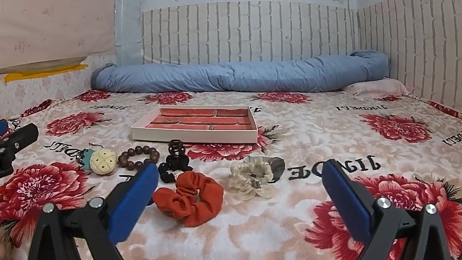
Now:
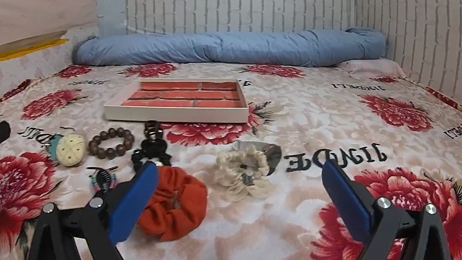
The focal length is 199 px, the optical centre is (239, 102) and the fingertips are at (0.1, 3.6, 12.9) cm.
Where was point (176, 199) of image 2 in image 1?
[198, 196]
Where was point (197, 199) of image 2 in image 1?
[215, 193]
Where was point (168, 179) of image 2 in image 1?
[193, 180]
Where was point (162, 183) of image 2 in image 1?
[187, 184]
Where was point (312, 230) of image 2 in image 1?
[307, 221]
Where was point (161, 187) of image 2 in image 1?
[186, 186]
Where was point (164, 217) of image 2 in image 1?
[189, 206]
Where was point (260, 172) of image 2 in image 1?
[266, 178]
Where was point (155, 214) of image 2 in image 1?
[183, 203]
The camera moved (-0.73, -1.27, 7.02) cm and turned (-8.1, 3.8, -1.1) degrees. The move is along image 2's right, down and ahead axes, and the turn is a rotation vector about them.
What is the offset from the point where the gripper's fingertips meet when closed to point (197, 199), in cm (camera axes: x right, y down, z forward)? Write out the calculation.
Match in image 1: (215, 193)
Lens distortion: noticeable, but triangulation still works here
Corrected for the turn = (215, 193) rotated by (8.1, -3.8, 1.1) degrees = (202, 161)
Disparity in y = 161 - 199 = -38 px
Pixels from centre = 161 - 102 = 59 px
Depth = (focal length * move down - pixels from centre * move ahead) / disparity = (199 * (-1.27) - 59 * 7.02) / (-38) = (-252.73 - 414.18) / (-38) = -666.91 / (-38) = 17.6 cm
Right of the camera ≈ -4.1 cm
Down from the camera ≈ 9.5 cm
From the fingertips = (right, down, depth) - fingertips = (-4.1, 9.5, 17.6) - (0.1, 3.6, 12.9) = (-4.2, 5.9, 4.7) cm
Would closing now pinch that exact spot? no
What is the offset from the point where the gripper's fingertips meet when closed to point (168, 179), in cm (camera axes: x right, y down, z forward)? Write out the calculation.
Match in image 1: (193, 180)
Lens distortion: noticeable, but triangulation still works here
Corrected for the turn = (193, 180) rotated by (8.1, -3.8, 1.1) degrees = (180, 149)
Disparity in y = 149 - 179 = -30 px
Pixels from centre = 149 - 102 = 47 px
Depth = (focal length * move down - pixels from centre * move ahead) / disparity = (199 * (-1.27) - 47 * 7.02) / (-30) = (-252.73 - 329.94) / (-30) = -582.67 / (-30) = 19.4 cm
Right of the camera ≈ -7.6 cm
Down from the camera ≈ 8.3 cm
From the fingertips = (right, down, depth) - fingertips = (-7.6, 8.3, 19.4) - (0.1, 3.6, 12.9) = (-7.7, 4.7, 6.5) cm
Would closing now pinch that exact spot? no
